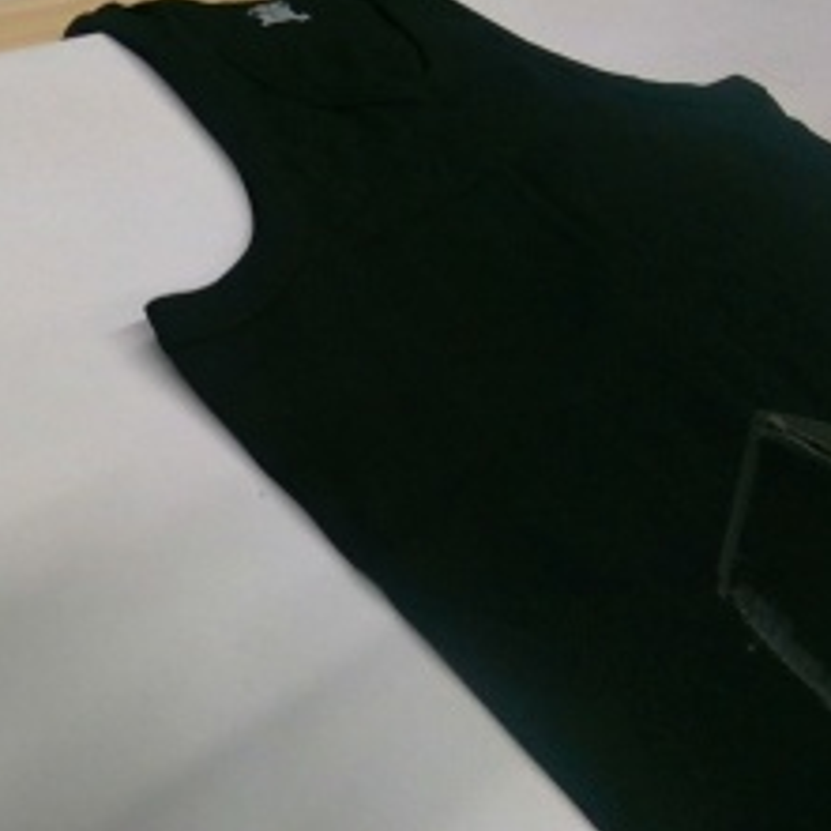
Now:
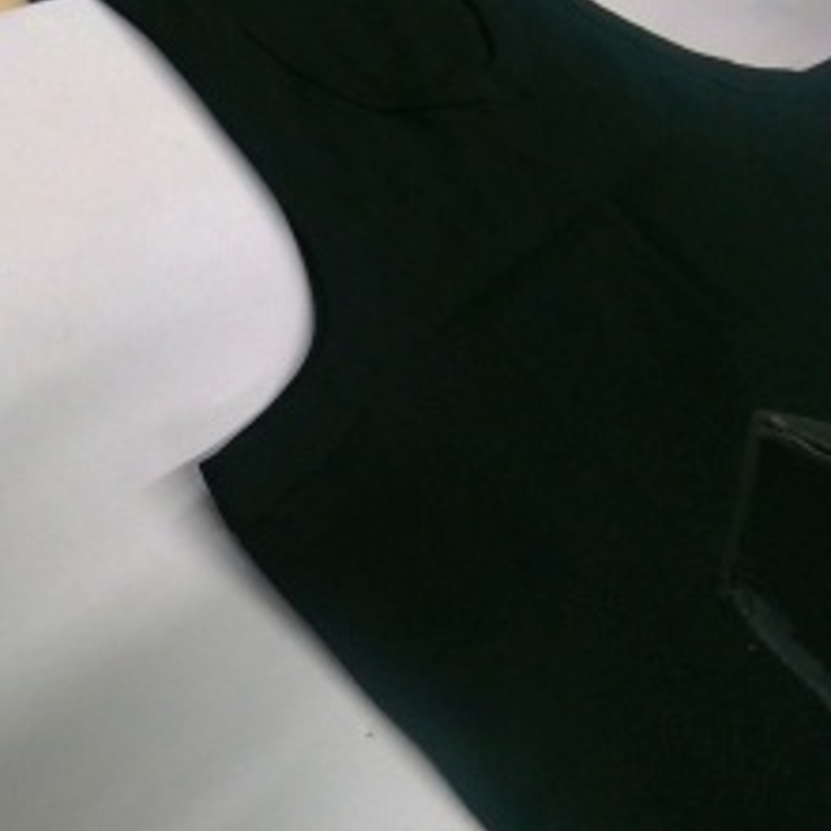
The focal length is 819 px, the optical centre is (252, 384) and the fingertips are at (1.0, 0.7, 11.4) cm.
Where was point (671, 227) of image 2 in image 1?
[563, 187]
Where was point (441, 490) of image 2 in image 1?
[341, 344]
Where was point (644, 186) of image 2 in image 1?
[544, 159]
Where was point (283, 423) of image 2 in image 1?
[219, 294]
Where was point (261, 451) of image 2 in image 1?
[198, 308]
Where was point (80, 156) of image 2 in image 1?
[85, 133]
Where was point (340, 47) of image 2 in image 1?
[299, 67]
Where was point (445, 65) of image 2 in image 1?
[384, 77]
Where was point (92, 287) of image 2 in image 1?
[82, 212]
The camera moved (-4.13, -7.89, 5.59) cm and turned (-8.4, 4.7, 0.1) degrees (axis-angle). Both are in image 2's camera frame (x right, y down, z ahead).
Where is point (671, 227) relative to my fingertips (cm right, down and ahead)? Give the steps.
In image 1: (563, 187)
Lens distortion: small
Corrected for the turn = (563, 187) rotated by (8.4, -4.7, -0.1) degrees = (500, 61)
Parallax in x = 500 - 671 = -171 px
Pixels from centre = 500 - 252 = 248 px
Depth = (focal length * move right - pixels from centre * move ahead) / parallax = (819 * (-4.13) - 248 * 5.59) / (-171) = (-3382.47 - 1386.32) / (-171) = -4768.79 / (-171) = 27.9 cm
Right of the camera = (x - centre x) * depth / focal length = (671 - 252) * 27.9 / 819 = 14.3 cm
Down from the camera = (y - centre y) * depth / focal length = (227 - 384) * 27.9 / 819 = -5.3 cm
From the fingertips = (right, down, depth) - fingertips = (14.3, -5.3, 27.9) - (1.0, 0.7, 11.4) = (13.3, -6.0, 16.5) cm
Between the fingers? no
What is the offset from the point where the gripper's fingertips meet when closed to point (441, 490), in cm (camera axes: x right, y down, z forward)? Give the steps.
In image 1: (341, 344)
Lens distortion: small
Corrected for the turn = (341, 344) rotated by (8.4, -4.7, -0.1) degrees = (274, 222)
Parallax in y = 222 - 490 = -268 px
Pixels from centre = 222 - 384 = -162 px
Depth = (focal length * move down - pixels from centre * move ahead) / parallax = (819 * (-7.89) - (-162) * 5.59) / (-268) = (-6461.91 - (-905.58)) / (-268) = -5556.33 / (-268) = 20.7 cm
Right of the camera = (x - centre x) * depth / focal length = (441 - 252) * 20.7 / 819 = 4.8 cm
Down from the camera = (y - centre y) * depth / focal length = (490 - 384) * 20.7 / 819 = 2.7 cm
From the fingertips = (right, down, depth) - fingertips = (4.8, 2.7, 20.7) - (1.0, 0.7, 11.4) = (3.8, 2.0, 9.3) cm
Between the fingers? no
